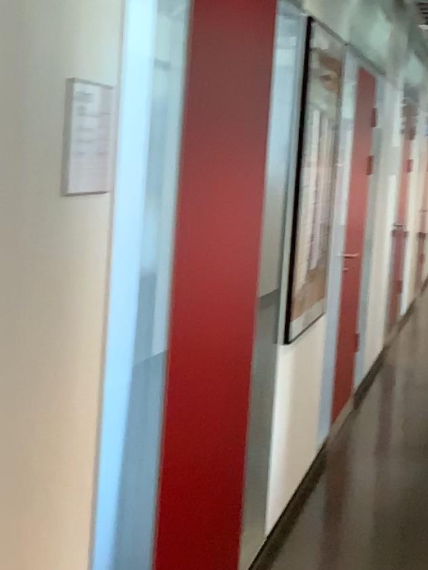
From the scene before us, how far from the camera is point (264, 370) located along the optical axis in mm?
3877

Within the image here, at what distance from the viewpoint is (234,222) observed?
331 centimetres

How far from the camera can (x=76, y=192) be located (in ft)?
6.58

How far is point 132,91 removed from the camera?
241cm

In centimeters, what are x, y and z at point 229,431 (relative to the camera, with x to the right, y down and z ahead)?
(5, 46, 347)

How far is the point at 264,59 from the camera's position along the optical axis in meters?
3.43

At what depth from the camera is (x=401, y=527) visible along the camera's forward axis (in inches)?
183

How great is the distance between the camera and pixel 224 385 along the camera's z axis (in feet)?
10.9

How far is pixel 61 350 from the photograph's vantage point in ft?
6.62

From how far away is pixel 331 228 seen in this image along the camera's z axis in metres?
4.84
